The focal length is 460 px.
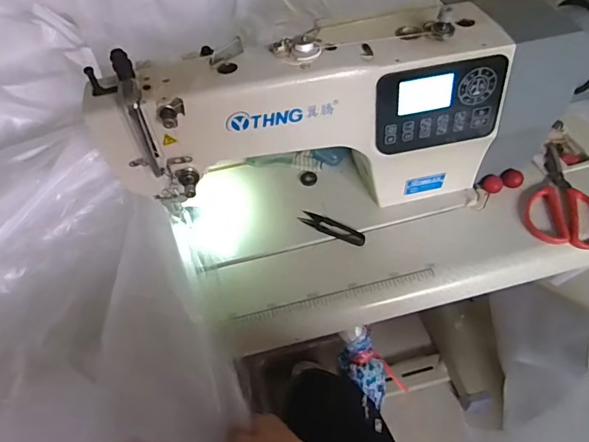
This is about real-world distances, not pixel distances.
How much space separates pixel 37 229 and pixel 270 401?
78.8 cm

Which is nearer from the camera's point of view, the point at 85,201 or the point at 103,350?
the point at 103,350

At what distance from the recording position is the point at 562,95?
22.49 inches

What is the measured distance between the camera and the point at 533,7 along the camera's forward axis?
57.0cm

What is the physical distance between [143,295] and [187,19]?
687mm

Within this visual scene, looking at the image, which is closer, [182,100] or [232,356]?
[182,100]

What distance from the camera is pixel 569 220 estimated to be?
600 mm

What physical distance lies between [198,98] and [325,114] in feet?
0.450

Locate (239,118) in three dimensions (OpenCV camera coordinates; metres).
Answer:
(-0.059, -0.109, 0.490)

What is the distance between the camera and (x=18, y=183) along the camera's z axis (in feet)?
1.944

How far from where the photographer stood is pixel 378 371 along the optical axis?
745 mm

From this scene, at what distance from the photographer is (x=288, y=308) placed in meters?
0.562

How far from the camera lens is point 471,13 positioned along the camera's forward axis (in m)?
0.522

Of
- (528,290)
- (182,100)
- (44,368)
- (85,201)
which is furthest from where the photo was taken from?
(528,290)

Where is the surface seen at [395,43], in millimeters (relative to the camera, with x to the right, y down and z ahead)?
(109, -191, 490)

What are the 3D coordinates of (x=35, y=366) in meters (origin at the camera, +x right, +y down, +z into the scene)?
(-0.285, 0.160, 0.517)

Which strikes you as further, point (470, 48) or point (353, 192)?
point (353, 192)

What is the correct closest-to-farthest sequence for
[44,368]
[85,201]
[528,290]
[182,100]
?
1. [182,100]
2. [44,368]
3. [85,201]
4. [528,290]

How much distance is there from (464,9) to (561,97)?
17.2 cm

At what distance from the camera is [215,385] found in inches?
21.29

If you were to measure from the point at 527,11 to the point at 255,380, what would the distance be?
1001 millimetres

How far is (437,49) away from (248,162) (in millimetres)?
341

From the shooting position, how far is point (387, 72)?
479 mm
